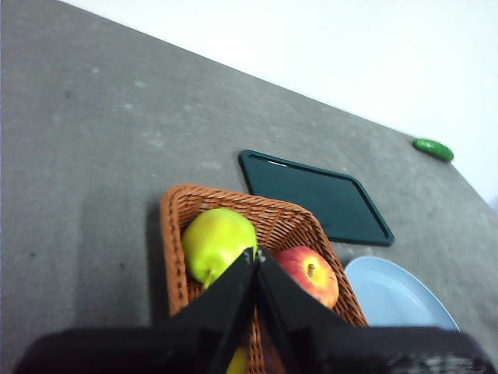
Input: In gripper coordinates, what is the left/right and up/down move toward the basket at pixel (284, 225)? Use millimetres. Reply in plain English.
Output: It's 35 mm right and 120 mm down in the gripper's frame.
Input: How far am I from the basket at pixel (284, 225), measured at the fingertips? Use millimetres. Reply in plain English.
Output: My estimate: 295 mm.
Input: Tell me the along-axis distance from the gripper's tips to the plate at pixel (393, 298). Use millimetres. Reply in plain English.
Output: Roughly 294 mm.
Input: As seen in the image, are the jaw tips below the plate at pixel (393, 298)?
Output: No.
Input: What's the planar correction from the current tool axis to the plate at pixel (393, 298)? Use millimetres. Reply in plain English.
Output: To line the gripper up with the plate at pixel (393, 298) in its own frame, it should move 192 mm right and 245 mm down.
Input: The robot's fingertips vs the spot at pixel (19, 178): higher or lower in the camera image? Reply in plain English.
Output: The robot's fingertips are lower in the camera image.
